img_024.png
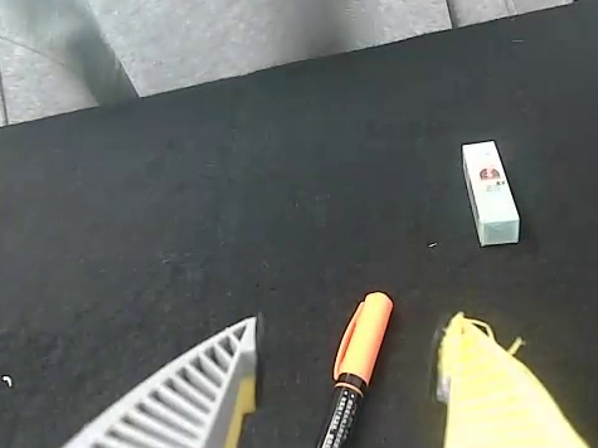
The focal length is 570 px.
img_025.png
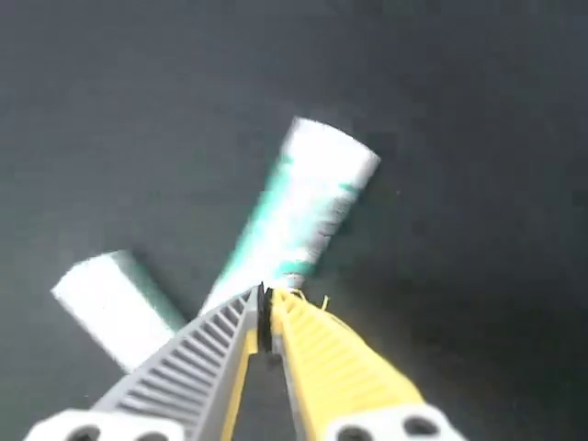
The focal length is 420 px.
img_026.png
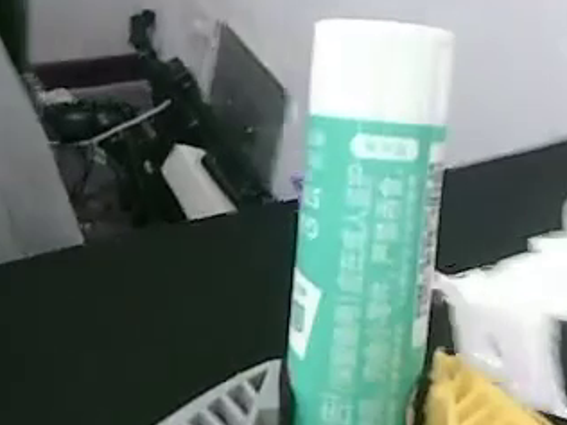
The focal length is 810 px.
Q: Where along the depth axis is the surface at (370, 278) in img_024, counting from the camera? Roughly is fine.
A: 0.27 m from the camera.
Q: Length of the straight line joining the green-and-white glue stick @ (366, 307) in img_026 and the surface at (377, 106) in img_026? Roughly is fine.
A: Estimated: 0.03 m.
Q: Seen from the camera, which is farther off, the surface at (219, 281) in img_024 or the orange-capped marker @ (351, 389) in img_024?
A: The surface at (219, 281) in img_024 is more distant.
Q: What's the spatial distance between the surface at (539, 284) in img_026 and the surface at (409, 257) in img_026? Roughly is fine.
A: Around 0.11 m.
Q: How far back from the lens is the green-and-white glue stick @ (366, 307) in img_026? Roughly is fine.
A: Depth: 0.14 m.
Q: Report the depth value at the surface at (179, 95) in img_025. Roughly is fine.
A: The surface at (179, 95) in img_025 sits about 0.15 m away.
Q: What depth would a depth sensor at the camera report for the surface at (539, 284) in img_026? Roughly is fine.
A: Roughly 0.23 m.
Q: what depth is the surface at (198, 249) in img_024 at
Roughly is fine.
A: The surface at (198, 249) in img_024 sits about 0.32 m away.
